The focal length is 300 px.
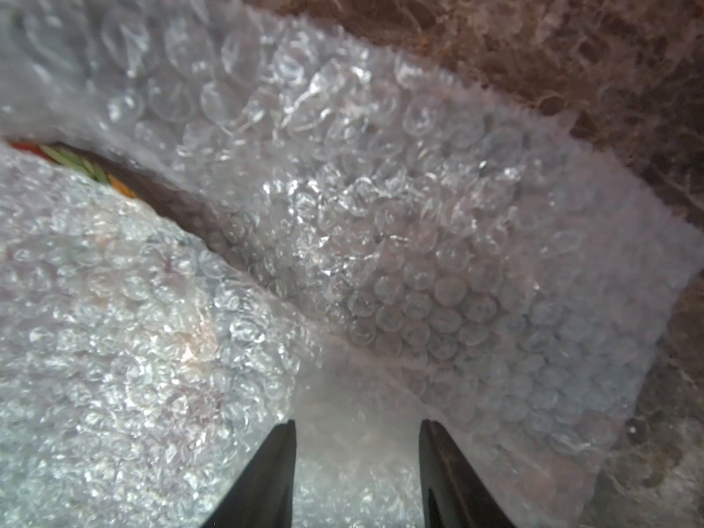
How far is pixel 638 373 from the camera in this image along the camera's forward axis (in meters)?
0.112

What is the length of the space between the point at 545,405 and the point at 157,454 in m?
0.158

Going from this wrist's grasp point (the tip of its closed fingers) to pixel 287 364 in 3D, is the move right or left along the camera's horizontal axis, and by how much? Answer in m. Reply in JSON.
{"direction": "left", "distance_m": 0.026}

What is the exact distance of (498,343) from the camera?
11.5 cm

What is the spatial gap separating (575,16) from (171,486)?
8.97 inches

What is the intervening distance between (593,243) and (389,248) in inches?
2.95

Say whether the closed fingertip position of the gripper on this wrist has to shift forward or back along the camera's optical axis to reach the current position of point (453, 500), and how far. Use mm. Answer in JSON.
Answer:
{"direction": "back", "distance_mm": 29}

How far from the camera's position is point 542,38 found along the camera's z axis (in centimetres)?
10.6

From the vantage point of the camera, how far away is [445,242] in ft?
0.371

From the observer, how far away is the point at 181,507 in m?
0.123

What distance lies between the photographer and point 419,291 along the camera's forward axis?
0.116 meters

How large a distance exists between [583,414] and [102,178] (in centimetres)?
20.0

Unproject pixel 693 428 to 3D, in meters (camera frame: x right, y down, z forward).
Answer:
(0.131, 0.059, 0.111)

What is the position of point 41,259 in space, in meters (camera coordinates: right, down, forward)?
(-0.112, -0.001, 0.107)

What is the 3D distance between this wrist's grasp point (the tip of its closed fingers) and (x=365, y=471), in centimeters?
3.6

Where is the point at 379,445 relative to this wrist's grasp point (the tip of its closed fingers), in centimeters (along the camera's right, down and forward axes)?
(1.0, 1.6, 2.4)

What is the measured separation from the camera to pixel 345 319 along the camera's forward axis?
0.389 ft

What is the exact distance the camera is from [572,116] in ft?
0.350

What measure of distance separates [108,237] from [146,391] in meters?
0.056

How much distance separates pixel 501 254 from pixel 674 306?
0.214 feet

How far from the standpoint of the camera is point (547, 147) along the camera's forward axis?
4.25 inches

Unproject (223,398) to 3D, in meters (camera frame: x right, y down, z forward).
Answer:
(-0.050, 0.049, 0.116)
